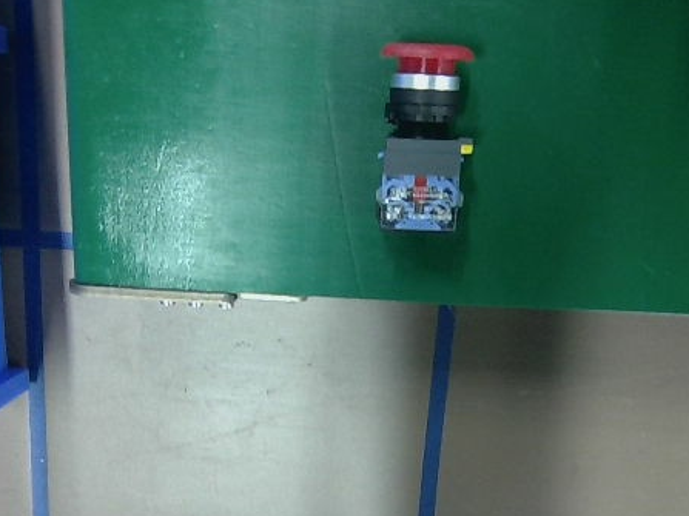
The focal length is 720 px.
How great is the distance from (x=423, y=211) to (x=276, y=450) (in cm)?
20.1

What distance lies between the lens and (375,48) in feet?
1.09

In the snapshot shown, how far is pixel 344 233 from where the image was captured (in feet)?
1.14

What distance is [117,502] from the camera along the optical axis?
462 millimetres

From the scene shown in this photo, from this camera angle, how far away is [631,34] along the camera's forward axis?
1.060ft

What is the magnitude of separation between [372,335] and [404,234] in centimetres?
10.0

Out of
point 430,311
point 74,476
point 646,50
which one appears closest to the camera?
point 646,50

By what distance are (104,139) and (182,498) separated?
0.772 ft

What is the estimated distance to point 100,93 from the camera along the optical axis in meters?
0.34

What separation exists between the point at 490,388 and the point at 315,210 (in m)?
0.17

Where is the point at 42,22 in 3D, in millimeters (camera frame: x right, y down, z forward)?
(-161, -126, 405)

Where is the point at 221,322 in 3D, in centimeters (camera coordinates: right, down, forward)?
(-7.3, 3.9, 43.3)

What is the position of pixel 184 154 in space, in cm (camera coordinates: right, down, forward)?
(-7.5, -4.8, 34.8)

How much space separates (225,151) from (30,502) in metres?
0.28

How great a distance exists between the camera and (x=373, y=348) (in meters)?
0.43

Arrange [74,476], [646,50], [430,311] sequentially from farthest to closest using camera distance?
1. [74,476]
2. [430,311]
3. [646,50]

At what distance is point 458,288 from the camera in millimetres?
348

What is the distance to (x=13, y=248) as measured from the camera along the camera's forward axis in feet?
1.42

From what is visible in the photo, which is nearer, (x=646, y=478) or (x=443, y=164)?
(x=443, y=164)

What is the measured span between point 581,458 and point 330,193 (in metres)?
0.23

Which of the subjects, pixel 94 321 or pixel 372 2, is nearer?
pixel 372 2

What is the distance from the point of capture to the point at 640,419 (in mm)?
425
